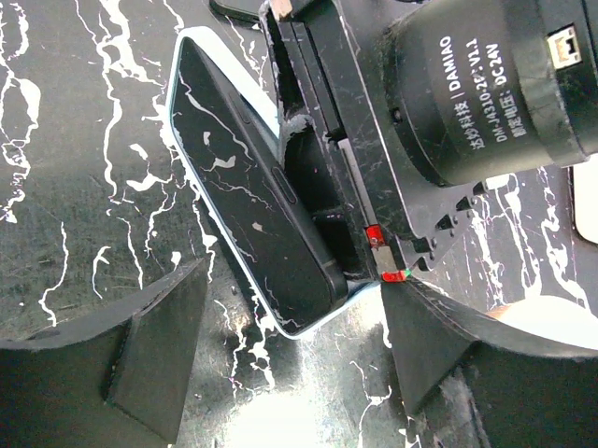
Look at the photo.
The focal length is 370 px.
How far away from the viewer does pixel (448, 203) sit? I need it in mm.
119 mm
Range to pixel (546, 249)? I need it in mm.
300 mm
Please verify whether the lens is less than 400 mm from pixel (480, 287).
yes
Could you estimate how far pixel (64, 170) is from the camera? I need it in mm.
199 mm
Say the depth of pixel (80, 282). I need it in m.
0.188 m
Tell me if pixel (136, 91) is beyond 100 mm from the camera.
yes
